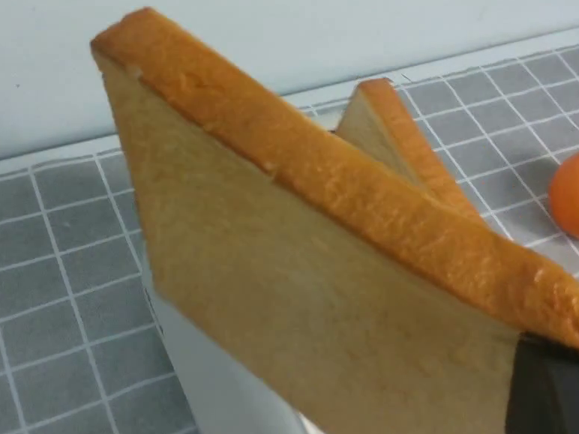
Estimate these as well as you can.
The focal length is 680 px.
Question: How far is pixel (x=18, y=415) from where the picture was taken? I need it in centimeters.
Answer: 41.0 cm

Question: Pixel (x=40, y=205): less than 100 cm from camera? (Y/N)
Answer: Y

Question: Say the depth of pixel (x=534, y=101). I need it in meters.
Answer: 0.657 m

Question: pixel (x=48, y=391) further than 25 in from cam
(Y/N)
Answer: N

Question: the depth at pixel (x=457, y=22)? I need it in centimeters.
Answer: 65.0 cm

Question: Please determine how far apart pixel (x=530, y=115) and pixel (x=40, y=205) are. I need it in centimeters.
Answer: 44.5 cm

